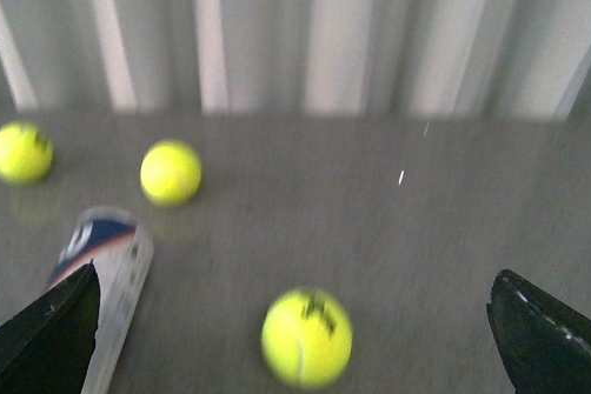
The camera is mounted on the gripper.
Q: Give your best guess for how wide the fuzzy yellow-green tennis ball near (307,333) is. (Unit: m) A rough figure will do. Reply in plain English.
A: Width-wise, the fuzzy yellow-green tennis ball near (307,333) comes in at 0.07 meters.
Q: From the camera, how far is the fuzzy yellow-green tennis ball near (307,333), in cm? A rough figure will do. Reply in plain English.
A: Relative to the camera, the fuzzy yellow-green tennis ball near (307,333) sits at a depth of 33 centimeters.
